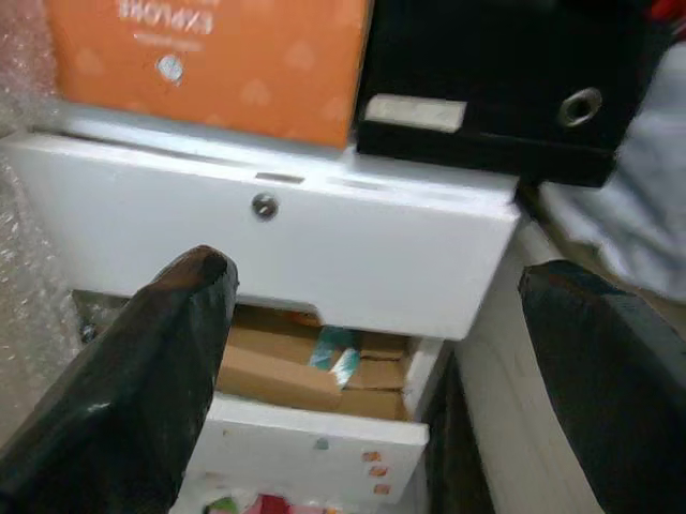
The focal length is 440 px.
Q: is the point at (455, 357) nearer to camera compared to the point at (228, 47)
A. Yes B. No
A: B. No
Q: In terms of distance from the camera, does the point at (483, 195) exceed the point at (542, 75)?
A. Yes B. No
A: A. Yes
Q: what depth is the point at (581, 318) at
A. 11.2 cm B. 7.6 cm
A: B. 7.6 cm
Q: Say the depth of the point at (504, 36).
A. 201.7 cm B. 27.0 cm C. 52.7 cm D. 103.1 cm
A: B. 27.0 cm
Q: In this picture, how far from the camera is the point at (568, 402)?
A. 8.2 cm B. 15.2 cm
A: A. 8.2 cm
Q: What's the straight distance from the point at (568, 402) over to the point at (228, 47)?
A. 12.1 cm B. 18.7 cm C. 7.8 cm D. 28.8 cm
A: D. 28.8 cm
